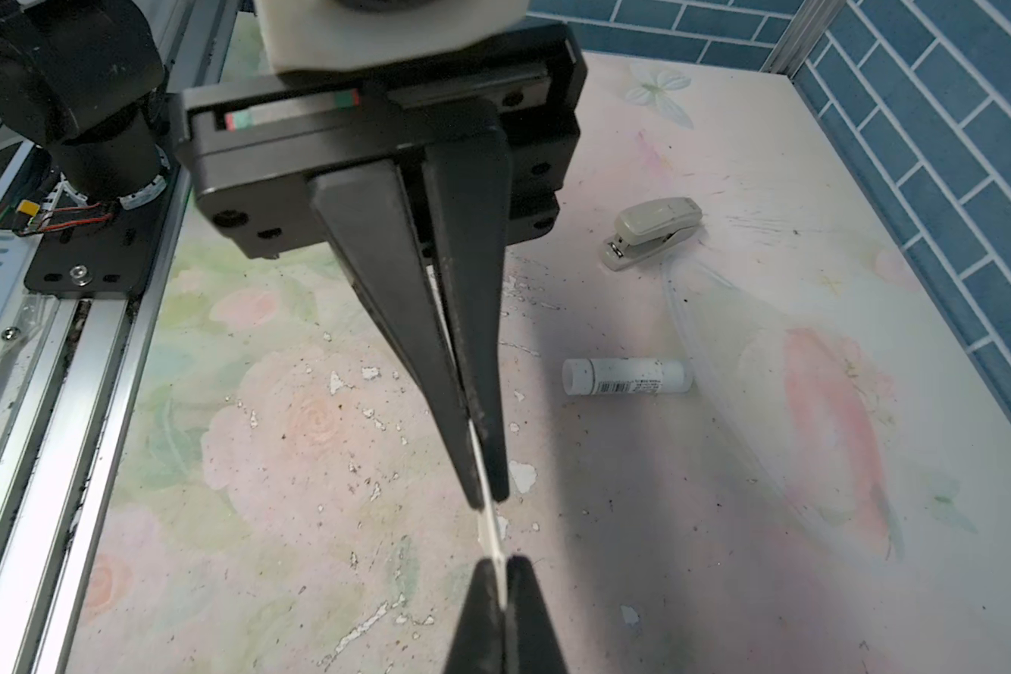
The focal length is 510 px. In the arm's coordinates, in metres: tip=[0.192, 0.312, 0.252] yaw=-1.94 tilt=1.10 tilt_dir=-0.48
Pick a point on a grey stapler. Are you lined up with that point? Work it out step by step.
Grey stapler: at (658, 224)
Where the gripper would land, going straight down: (399, 653)
Gap right in the picture ~ 0.189 m
Gap up in the picture ~ 0.288 m
Picture right, in the arm's axes = (cos(yaw), sin(yaw)) = (cos(-1.94), sin(-1.94)) = (-0.361, -0.933)
Picture up, in the arm's axes = (-sin(yaw), cos(yaw)) = (0.933, -0.361)
Move = gap right * picture right + gap up * picture up = 0.189 * (-0.361, -0.933) + 0.288 * (0.933, -0.361) = (0.200, -0.280) m
Target = tip + move = (0.192, 0.312) + (0.200, -0.280) = (0.392, 0.032) m
Length of the move = sqrt(0.200**2 + (-0.280)**2) = 0.344 m
Lined up (within 0.02 m)? 0.344 >= 0.02, so no
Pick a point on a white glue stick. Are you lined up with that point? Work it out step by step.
White glue stick: at (592, 375)
Where the gripper would land, going straight down: (399, 653)
Gap right in the picture ~ 0.123 m
Gap up in the picture ~ 0.158 m
Picture right, in the arm's axes = (cos(yaw), sin(yaw)) = (cos(-1.94), sin(-1.94)) = (-0.361, -0.933)
Picture up, in the arm's axes = (-sin(yaw), cos(yaw)) = (0.933, -0.361)
Move = gap right * picture right + gap up * picture up = 0.123 * (-0.361, -0.933) + 0.158 * (0.933, -0.361) = (0.103, -0.172) m
Target = tip + move = (0.192, 0.312) + (0.103, -0.172) = (0.295, 0.140) m
Length of the move = sqrt(0.103**2 + (-0.172)**2) = 0.200 m
Lined up (within 0.02 m)? 0.200 >= 0.02, so no
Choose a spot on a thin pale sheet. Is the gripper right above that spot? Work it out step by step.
Thin pale sheet: at (804, 543)
Where the gripper would land, going straight down: (399, 653)
Gap right in the picture ~ 0.279 m
Gap up in the picture ~ 0.062 m
Picture right, in the arm's axes = (cos(yaw), sin(yaw)) = (cos(-1.94), sin(-1.94)) = (-0.361, -0.933)
Picture up, in the arm's axes = (-sin(yaw), cos(yaw)) = (0.933, -0.361)
Move = gap right * picture right + gap up * picture up = 0.279 * (-0.361, -0.933) + 0.062 * (0.933, -0.361) = (-0.043, -0.283) m
Target = tip + move = (0.192, 0.312) + (-0.043, -0.283) = (0.149, 0.029) m
Length of the move = sqrt((-0.043)**2 + (-0.283)**2) = 0.286 m
Lined up (within 0.02 m)? 0.286 >= 0.02, so no
